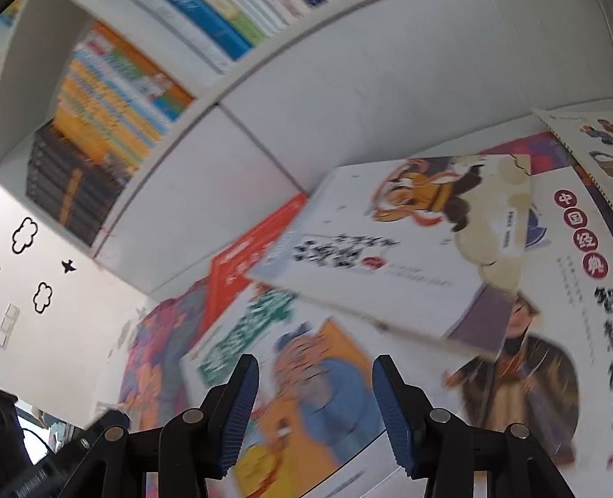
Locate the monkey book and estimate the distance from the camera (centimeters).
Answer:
(401, 241), 19.4 centimeters

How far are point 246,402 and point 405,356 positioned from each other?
9.6cm

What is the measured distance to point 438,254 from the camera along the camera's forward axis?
16.8 cm

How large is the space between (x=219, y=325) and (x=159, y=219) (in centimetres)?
24.8

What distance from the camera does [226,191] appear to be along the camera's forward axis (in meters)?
0.368

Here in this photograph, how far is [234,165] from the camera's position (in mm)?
335

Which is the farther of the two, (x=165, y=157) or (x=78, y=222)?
(x=78, y=222)

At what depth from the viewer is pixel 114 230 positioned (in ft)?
1.429

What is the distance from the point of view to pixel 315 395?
156 mm

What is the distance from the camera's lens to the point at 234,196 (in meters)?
0.373

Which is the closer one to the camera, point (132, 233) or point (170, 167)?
point (170, 167)

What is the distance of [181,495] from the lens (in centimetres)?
3.7

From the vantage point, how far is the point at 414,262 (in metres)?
0.176

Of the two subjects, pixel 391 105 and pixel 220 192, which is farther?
pixel 220 192

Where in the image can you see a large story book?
(581,309)

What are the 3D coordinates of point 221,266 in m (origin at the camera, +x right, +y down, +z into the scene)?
(-0.114, 0.022, 0.365)

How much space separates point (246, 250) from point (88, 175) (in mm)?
339

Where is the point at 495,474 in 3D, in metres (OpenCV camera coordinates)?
(0.054, 0.061, 0.045)

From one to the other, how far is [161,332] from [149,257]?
17.6 cm
